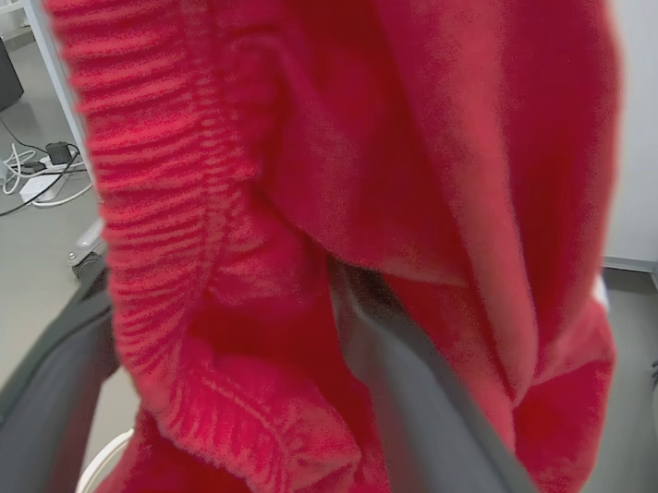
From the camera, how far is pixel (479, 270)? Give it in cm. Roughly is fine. 9 centimeters
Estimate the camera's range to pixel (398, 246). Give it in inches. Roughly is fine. 3 inches
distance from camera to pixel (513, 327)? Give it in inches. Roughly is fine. 4 inches
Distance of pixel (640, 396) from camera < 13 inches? No
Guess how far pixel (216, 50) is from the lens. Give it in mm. 68 millimeters
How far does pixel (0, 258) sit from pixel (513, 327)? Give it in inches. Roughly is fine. 43 inches
